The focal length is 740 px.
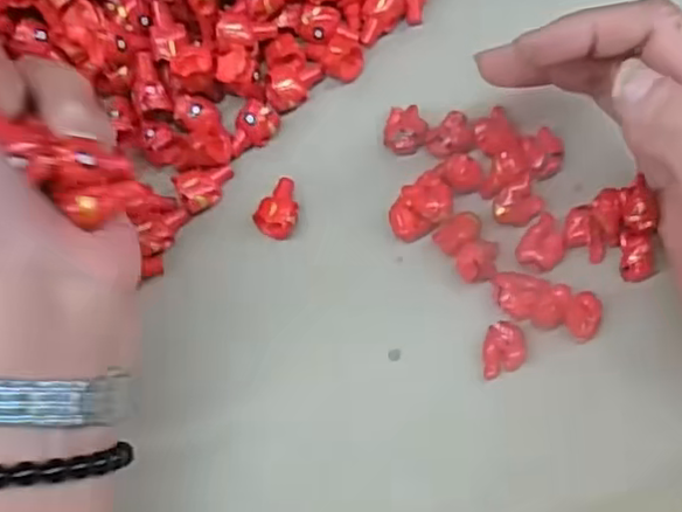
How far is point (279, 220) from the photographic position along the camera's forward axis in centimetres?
32.2

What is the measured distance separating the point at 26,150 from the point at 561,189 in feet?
0.67

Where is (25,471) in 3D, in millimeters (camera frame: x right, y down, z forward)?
(-93, 66, 236)

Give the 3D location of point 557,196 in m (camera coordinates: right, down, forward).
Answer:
(0.097, -0.025, 0.318)

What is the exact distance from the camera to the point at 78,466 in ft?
0.81

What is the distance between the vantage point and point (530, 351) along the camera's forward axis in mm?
304

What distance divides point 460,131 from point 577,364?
11.2cm

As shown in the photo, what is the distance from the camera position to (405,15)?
0.35m

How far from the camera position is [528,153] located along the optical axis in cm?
31.7

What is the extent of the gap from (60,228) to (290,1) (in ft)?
0.49

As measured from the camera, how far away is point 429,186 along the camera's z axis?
1.001 feet

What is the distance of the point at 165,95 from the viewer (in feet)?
1.12

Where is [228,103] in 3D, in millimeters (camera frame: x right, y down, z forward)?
(-47, -67, 358)

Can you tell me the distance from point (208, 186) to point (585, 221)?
0.526 feet

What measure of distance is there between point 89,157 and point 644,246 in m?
0.20

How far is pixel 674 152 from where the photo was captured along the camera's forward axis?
8.66 inches

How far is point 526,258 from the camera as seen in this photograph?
0.983 ft

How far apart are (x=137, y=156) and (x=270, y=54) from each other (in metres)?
0.07
